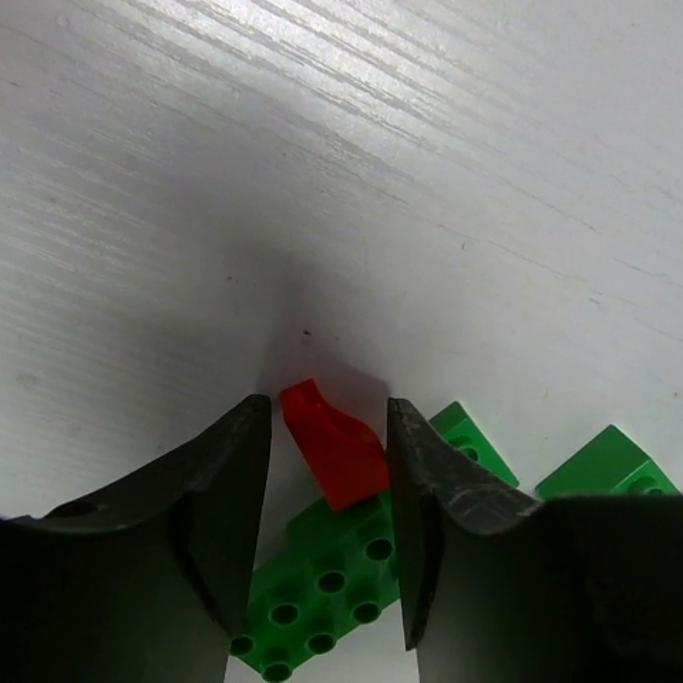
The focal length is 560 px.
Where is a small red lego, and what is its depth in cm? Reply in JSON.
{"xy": [343, 451], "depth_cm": 14.5}
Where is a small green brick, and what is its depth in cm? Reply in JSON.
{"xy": [611, 466], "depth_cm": 16.4}
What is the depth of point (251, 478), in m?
0.122
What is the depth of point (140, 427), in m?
0.148
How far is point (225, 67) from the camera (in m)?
0.120
